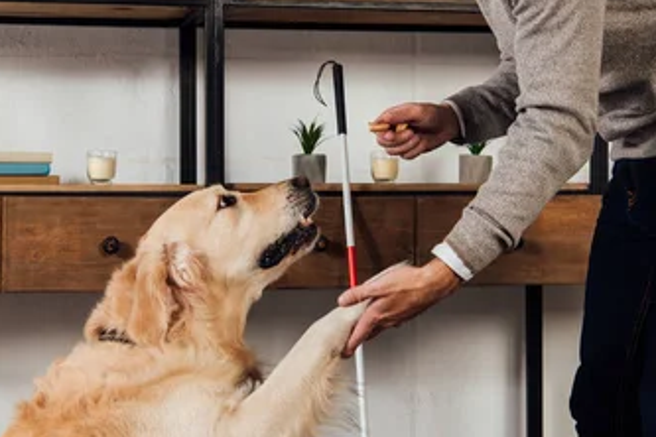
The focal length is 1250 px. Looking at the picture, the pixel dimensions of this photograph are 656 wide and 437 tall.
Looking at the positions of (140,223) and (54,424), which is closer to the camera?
(54,424)

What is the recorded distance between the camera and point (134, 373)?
7.04 feet

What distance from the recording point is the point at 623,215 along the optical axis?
212 centimetres

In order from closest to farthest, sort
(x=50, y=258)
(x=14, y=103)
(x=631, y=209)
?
(x=631, y=209) < (x=50, y=258) < (x=14, y=103)

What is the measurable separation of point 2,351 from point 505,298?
4.60ft

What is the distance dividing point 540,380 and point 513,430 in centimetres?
19

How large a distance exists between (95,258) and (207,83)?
0.50m

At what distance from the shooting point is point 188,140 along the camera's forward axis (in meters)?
3.31

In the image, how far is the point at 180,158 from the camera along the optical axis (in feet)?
11.0

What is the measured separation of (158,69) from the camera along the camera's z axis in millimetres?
3376

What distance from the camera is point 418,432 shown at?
11.8 feet

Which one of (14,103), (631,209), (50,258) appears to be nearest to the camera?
(631,209)

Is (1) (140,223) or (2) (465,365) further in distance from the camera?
(2) (465,365)

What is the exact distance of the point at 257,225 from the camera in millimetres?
2386

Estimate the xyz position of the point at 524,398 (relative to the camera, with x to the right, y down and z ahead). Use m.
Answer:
(0.57, 0.52, 3.63)

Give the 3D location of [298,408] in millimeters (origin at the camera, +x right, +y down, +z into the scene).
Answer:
(-49, 313, 2074)

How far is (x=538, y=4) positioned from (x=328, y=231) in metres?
1.26

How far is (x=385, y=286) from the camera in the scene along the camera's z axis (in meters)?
1.78

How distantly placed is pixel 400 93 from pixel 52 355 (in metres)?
1.19

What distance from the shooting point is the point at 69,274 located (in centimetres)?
280

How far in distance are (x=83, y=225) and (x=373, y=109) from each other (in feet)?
3.31

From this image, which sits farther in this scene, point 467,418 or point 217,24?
point 467,418

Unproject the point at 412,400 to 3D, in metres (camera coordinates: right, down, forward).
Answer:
(0.24, 0.52, 3.57)
